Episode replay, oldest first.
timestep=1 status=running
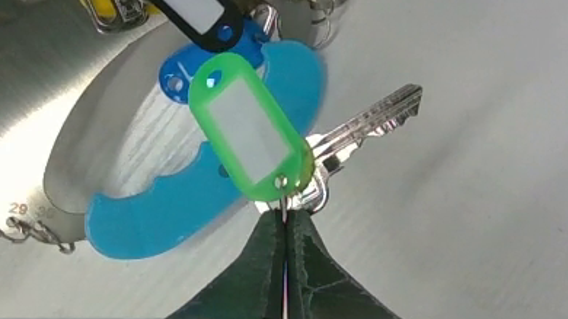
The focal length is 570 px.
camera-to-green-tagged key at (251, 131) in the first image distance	15.4 centimeters
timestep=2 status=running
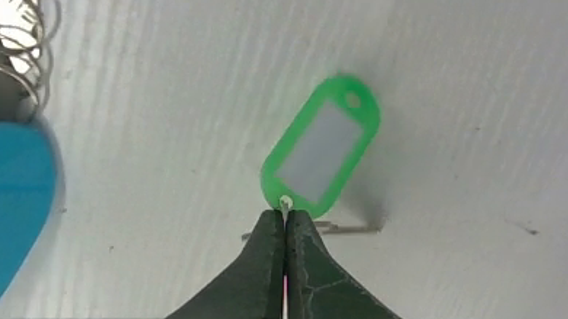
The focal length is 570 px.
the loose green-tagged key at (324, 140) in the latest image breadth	2.3 centimeters
